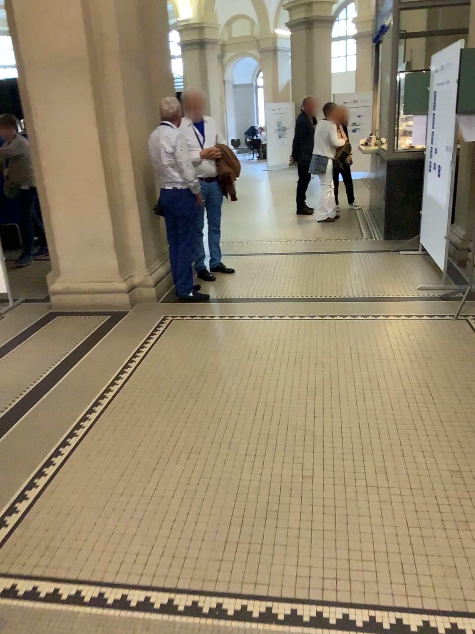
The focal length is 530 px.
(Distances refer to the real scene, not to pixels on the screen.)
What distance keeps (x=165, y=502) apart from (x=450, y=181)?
141 inches

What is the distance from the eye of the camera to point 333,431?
2.59m

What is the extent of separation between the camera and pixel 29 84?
404 centimetres

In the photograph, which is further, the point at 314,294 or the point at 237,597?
the point at 314,294

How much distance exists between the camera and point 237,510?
82.8 inches

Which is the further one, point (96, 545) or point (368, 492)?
point (368, 492)

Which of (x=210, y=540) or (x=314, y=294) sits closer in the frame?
(x=210, y=540)

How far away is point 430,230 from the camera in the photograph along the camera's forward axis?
16.0ft

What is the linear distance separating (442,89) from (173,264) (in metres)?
2.63

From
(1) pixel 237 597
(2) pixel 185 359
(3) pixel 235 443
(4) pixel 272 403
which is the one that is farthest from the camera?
(2) pixel 185 359

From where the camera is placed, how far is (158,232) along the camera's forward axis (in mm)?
4992

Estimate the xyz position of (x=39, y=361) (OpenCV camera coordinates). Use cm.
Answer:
(-136, 32, 361)

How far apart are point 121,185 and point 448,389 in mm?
2975

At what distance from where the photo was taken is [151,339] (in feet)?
12.7

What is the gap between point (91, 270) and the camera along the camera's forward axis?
453cm

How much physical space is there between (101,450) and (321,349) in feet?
5.32

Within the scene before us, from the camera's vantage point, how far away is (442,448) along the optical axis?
240 centimetres

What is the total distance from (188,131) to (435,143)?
6.93ft

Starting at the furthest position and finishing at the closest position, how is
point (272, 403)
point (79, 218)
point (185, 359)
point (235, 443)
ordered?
1. point (79, 218)
2. point (185, 359)
3. point (272, 403)
4. point (235, 443)

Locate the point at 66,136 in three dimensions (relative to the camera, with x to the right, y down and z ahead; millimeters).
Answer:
(-1359, -1415, 4172)

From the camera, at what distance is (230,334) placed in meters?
3.87

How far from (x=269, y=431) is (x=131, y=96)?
121 inches

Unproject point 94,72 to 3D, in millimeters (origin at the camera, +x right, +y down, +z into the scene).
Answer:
(-1104, -1858, 4027)
